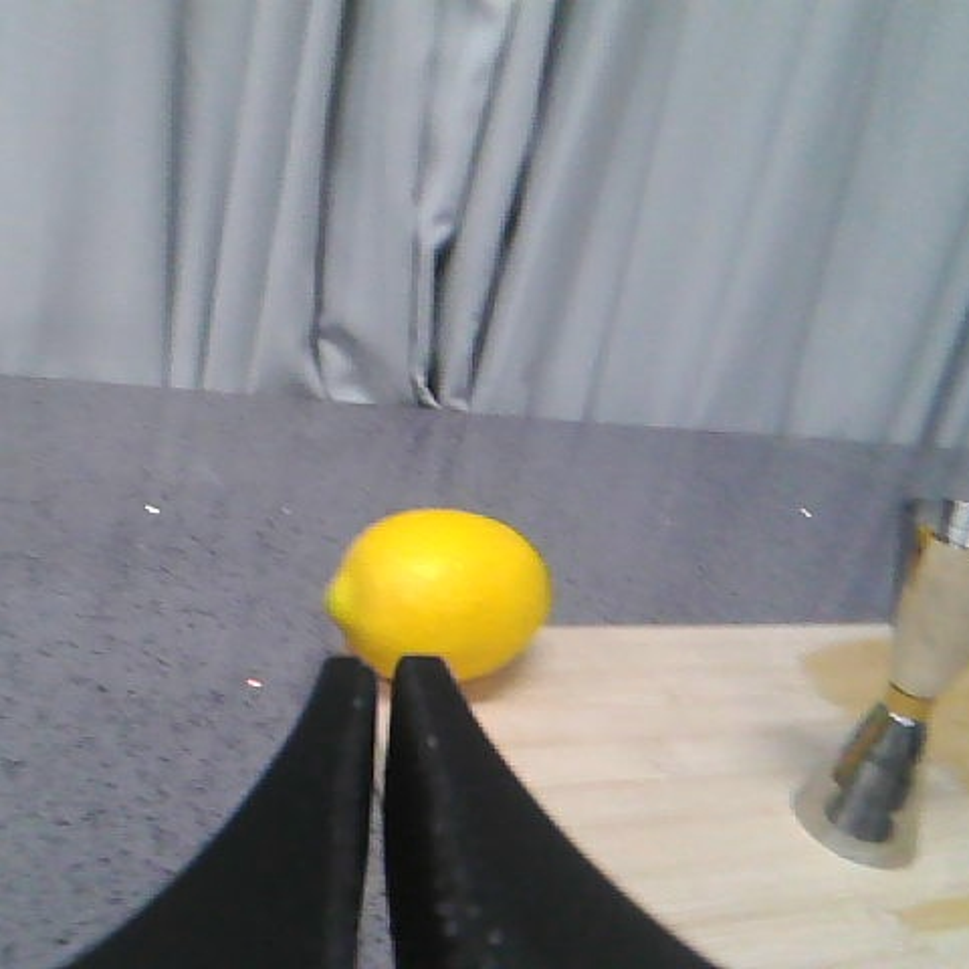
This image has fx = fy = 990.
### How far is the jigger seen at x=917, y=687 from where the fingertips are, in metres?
That's about 0.261 metres.

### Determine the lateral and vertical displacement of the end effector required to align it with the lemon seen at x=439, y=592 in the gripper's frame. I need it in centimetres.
It's 2.1 centimetres right and 9.6 centimetres down.

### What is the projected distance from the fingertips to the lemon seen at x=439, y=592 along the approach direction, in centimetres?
20.5 centimetres ahead.

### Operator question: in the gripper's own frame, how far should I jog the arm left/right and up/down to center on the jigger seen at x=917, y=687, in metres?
Move 0.168 metres right and 0.109 metres down.

